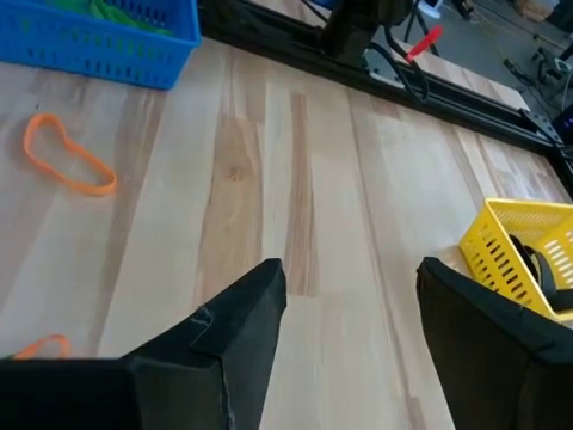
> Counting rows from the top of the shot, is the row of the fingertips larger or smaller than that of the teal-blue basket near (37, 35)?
larger
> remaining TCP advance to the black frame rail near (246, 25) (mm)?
358
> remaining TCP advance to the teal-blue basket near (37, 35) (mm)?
195
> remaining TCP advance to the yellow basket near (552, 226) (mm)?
283
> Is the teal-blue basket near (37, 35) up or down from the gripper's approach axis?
up
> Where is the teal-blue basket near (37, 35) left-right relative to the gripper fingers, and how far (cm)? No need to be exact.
left by 21
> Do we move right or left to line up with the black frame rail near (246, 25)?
left
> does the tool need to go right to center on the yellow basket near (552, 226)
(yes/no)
yes
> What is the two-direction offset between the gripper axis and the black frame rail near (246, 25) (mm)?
left by 91; up by 97
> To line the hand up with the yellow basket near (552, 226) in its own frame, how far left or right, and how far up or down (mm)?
right by 233; down by 102
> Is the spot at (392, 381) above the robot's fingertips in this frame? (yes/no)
no
